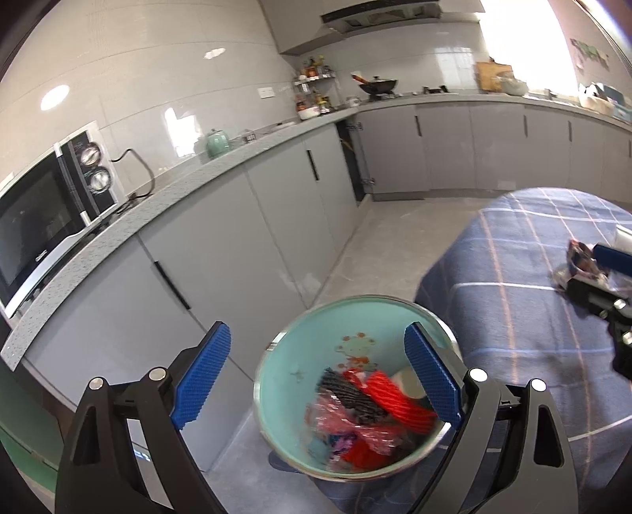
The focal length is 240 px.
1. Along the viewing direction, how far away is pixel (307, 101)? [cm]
The depth of pixel (307, 101) is 184.3 centimeters.
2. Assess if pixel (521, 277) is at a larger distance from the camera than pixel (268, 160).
No
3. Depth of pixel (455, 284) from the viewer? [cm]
The depth of pixel (455, 284) is 25.7 centimeters.
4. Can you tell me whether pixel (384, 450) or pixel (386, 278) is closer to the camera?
Depth-wise, of pixel (384, 450) and pixel (386, 278), the nearer is pixel (384, 450).
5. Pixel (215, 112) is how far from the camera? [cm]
From the lens, pixel (215, 112) is about 116.2 centimeters away.
